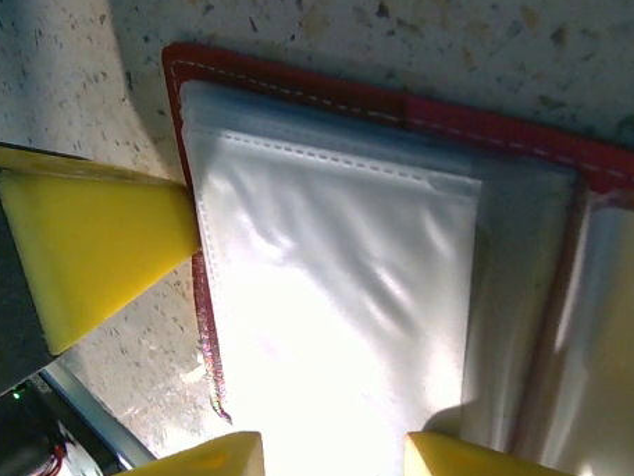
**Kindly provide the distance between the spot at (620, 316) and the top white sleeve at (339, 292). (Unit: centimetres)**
4.0 cm

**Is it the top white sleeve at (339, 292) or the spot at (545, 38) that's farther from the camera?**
the top white sleeve at (339, 292)

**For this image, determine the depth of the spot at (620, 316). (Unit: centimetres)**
6.4 cm

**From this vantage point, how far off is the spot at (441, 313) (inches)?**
2.9 in

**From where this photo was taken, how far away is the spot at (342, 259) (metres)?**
0.083 m

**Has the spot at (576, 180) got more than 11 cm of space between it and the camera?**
no

